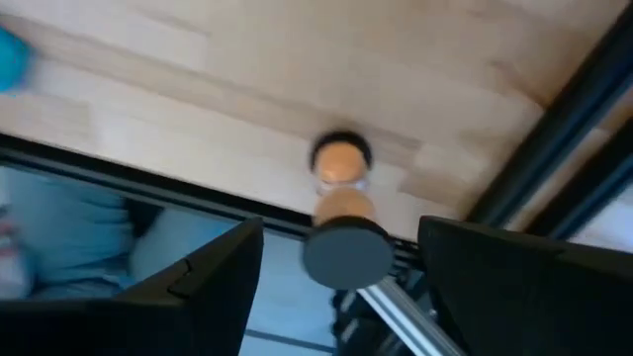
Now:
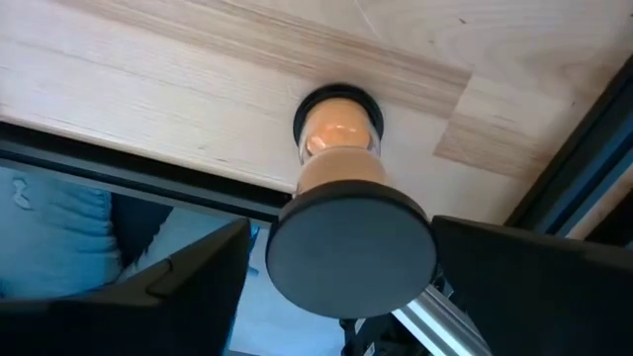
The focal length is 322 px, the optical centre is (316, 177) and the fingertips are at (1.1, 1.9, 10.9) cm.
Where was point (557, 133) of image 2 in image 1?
[482, 179]
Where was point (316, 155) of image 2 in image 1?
[329, 189]
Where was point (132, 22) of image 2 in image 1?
[186, 99]
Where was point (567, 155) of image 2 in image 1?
[488, 195]
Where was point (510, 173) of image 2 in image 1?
[452, 204]
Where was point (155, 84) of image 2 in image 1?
[204, 140]
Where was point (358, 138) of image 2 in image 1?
[356, 175]
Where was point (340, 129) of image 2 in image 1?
[344, 167]
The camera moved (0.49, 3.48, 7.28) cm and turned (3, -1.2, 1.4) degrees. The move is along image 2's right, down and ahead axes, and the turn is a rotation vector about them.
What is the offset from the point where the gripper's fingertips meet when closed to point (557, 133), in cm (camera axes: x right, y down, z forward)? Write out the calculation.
Match in image 1: (482, 179)
Lens distortion: small
With the camera's turn undone = (482, 179) rotated by (-3, 1.2, -1.4) degrees = (491, 192)
Shift in x = 491 - 557 = -66 px
Pixels from centre = 491 - 316 = 175 px
Depth = (focal length × move right - pixels from centre × move ahead) / shift = (322 × 0.49 - 175 × 7.28) / (-66) = (157.78 - 1274) / (-66) = -1116.22 / (-66) = 16.9 cm
Right of the camera ≈ 12.8 cm
Down from the camera ≈ -2.4 cm
From the fingertips = (right, down, depth) - fingertips = (12.8, -2.4, 16.9) - (1.1, 1.9, 10.9) = (11.7, -4.3, 6.0) cm
If I closed now, would that point be between the fingertips? no
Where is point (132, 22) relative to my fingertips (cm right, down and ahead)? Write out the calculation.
Match in image 1: (186, 99)
Lens distortion: small
With the camera's turn undone = (186, 99) rotated by (-3, 1.2, -1.4) degrees = (194, 120)
Shift in y = 120 - 22 = 98 px
Pixels from centre = 120 - 177 = -57 px
Depth = (focal length × move down - pixels from centre × move ahead) / shift = (322 × 3.48 - (-57) × 7.28) / 98 = (1120.56 - (-414.96)) / 98 = 1535.52 / 98 = 15.7 cm
Right of the camera ≈ -9.1 cm
Down from the camera ≈ -7.7 cm
From the fingertips = (right, down, depth) - fingertips = (-9.1, -7.7, 15.7) - (1.1, 1.9, 10.9) = (-10.2, -9.6, 4.8) cm
If I closed now, would that point be between the fingertips? no
